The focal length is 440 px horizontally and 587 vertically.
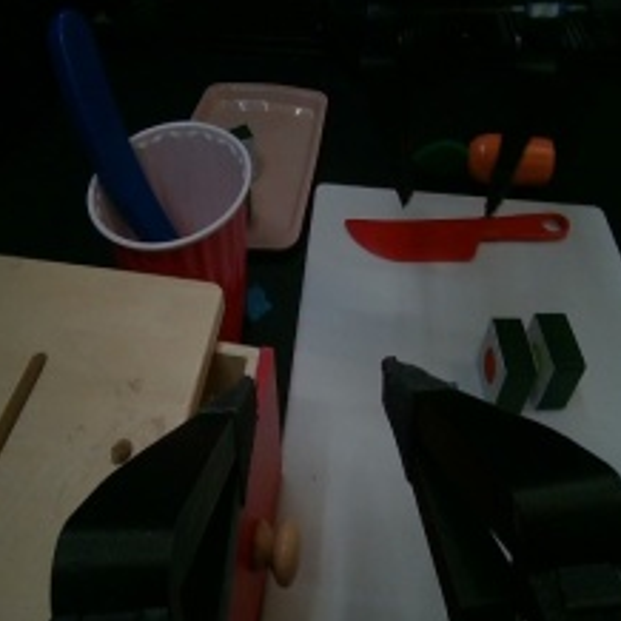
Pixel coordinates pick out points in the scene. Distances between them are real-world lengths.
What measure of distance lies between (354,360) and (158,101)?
14.64 inches

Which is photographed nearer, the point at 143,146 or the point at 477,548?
the point at 477,548

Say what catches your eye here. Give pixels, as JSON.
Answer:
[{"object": "orange toy", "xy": [485, 158]}]

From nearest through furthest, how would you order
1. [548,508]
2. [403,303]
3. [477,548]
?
1. [548,508]
2. [477,548]
3. [403,303]

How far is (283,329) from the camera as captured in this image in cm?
33.4

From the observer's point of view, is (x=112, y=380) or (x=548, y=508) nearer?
(x=548, y=508)

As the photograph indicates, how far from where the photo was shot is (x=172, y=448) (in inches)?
3.78

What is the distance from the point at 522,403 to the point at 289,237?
20.5 centimetres

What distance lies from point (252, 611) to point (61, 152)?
43.7 cm

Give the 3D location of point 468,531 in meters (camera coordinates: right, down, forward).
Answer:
(0.040, 0.042, 0.109)

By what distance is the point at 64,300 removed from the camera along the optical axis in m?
0.208

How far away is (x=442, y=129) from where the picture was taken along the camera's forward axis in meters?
0.476

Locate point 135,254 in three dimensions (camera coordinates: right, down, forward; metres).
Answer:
(-0.093, -0.022, 0.234)

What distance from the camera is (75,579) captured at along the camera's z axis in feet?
0.224

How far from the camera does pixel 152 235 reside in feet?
0.904

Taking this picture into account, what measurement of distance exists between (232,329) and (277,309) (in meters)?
0.059

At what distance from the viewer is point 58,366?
188 millimetres

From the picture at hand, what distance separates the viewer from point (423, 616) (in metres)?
0.226
